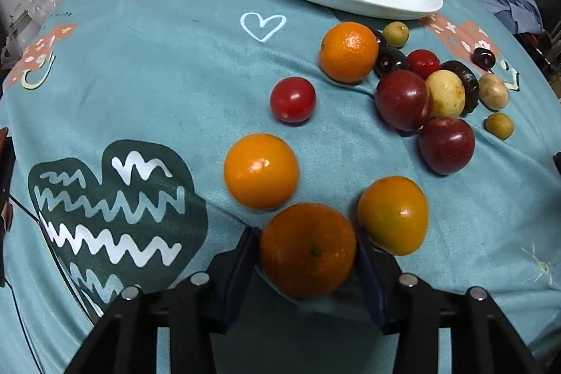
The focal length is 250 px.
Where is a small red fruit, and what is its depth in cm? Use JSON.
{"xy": [292, 100], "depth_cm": 14.0}
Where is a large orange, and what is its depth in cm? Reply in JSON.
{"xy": [309, 248], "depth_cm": 9.6}
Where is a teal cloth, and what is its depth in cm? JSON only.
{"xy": [151, 49], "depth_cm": 16.7}
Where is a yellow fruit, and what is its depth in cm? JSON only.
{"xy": [445, 93], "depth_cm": 14.9}
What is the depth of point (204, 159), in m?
0.137
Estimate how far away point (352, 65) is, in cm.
14.9
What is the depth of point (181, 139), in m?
0.140
